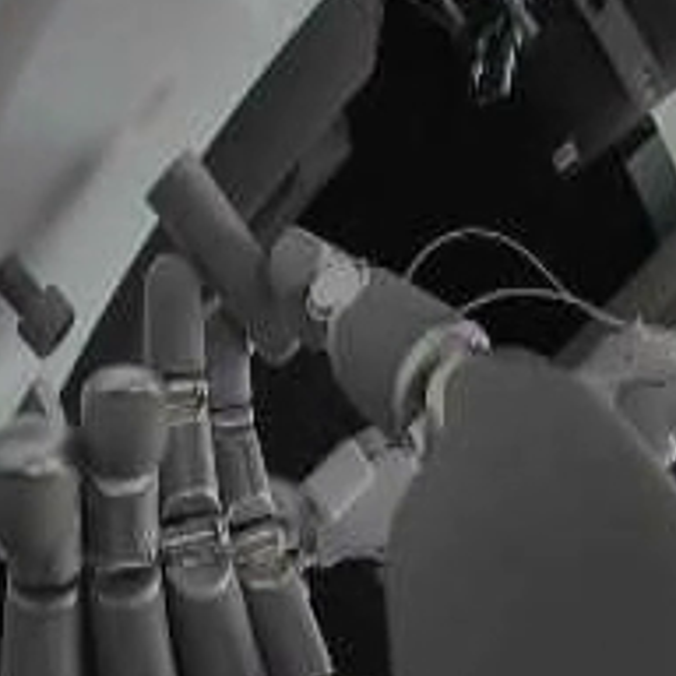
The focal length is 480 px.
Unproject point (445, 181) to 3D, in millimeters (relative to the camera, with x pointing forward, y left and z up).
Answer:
(2639, -610, 730)

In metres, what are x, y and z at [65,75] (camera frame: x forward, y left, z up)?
(0.080, 0.053, 0.043)

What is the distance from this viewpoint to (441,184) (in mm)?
2642

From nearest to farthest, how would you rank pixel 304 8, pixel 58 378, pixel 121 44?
pixel 121 44
pixel 304 8
pixel 58 378

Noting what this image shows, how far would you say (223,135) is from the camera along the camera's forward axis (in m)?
0.23

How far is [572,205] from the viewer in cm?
264.3

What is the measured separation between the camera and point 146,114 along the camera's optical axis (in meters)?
0.13

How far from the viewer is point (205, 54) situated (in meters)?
0.14

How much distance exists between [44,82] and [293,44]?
0.560 feet

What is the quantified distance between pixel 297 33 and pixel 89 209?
0.423 ft

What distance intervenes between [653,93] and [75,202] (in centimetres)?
114.9

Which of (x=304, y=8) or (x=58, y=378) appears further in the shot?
(x=58, y=378)

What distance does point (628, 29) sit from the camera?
84.8 cm

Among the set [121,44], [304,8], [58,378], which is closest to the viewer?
[121,44]

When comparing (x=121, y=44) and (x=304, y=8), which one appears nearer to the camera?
(x=121, y=44)

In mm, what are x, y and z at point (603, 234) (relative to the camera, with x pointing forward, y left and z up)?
(2658, -1638, 559)

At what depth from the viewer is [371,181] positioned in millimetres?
2688

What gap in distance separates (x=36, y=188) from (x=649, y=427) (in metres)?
0.48

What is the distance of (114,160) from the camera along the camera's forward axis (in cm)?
12.7

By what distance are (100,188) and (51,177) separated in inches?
1.28

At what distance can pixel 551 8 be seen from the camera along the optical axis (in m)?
0.94

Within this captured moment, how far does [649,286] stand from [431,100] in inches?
62.92
